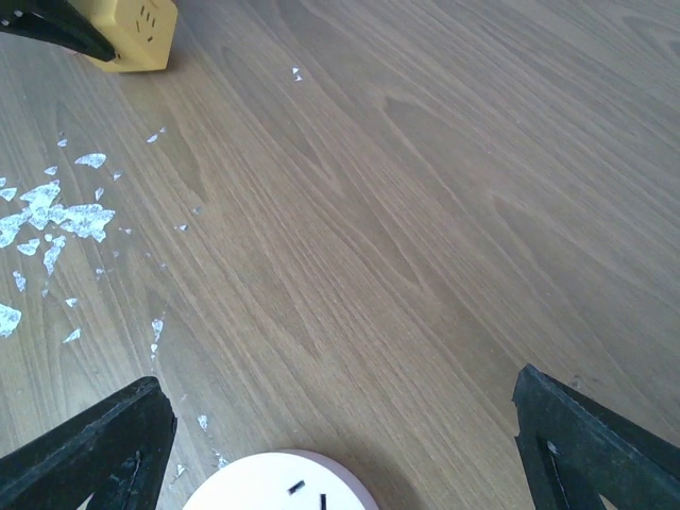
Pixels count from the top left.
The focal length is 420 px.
Q: What is the depth value of the surface at [190, 329]?
A: 612 mm B: 254 mm C: 394 mm D: 163 mm
A: B
Q: Measure the surface at [190, 329] to the surface at [81, 34], straight line.
A: 223 mm B: 129 mm
A: A
Q: Where along the depth axis is the surface at [60, 270], counting from the camera?
A: 126 mm B: 191 mm C: 289 mm
A: C
Q: the depth at the surface at [272, 473]?
A: 311 mm B: 187 mm C: 518 mm D: 112 mm
A: B
